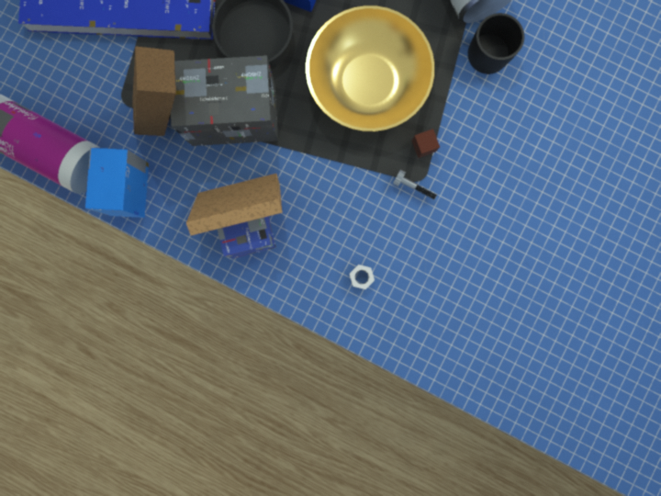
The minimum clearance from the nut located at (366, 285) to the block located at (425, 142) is 143 mm.
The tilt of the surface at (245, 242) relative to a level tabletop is 0°.
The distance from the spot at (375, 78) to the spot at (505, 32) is 162 mm.
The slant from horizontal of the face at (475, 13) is 90°.
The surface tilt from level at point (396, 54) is 34°.
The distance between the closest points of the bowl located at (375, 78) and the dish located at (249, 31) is 29 mm.
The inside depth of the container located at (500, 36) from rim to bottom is 41 mm.
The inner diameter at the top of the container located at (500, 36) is 49 mm.
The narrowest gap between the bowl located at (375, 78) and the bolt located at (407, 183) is 50 mm.
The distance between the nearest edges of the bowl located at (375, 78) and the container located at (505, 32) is 51 mm.
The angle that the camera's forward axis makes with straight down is 3°.
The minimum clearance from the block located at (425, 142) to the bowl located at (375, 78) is 22 mm.
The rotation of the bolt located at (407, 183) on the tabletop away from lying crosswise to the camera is 28°.
